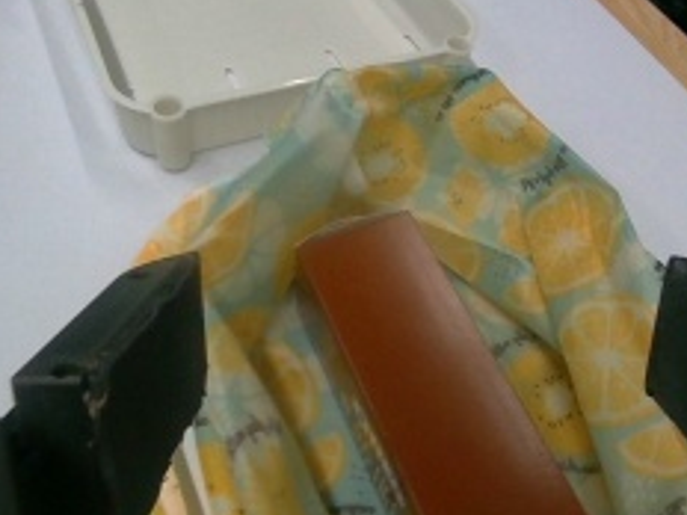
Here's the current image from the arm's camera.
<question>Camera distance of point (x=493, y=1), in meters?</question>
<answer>roughly 0.451 meters</answer>
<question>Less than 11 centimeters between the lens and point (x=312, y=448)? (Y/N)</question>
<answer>N</answer>
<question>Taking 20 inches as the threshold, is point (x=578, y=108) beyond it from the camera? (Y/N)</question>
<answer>N</answer>
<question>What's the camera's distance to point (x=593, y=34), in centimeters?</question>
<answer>roughly 44.3 centimeters</answer>
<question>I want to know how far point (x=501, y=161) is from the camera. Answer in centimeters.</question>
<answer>roughly 29.2 centimeters</answer>
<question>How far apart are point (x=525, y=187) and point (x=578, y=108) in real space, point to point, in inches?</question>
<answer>roughly 5.4 inches</answer>
